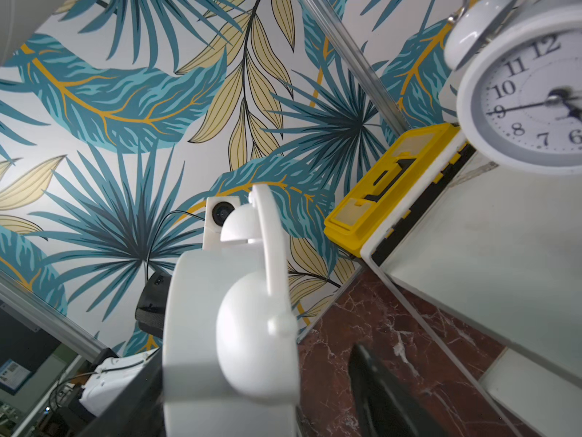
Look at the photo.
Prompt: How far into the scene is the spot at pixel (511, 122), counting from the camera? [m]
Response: 0.16 metres, roughly.

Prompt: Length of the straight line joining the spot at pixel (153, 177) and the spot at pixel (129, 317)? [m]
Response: Straight line: 0.36 metres.

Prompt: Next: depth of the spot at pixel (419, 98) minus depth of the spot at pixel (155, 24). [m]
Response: 0.15 metres farther.

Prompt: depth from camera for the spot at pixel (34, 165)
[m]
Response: The depth is 0.49 metres.

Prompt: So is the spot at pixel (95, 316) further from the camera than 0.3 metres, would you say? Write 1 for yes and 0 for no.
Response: 1

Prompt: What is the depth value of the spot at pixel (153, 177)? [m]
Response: The depth is 0.58 metres.

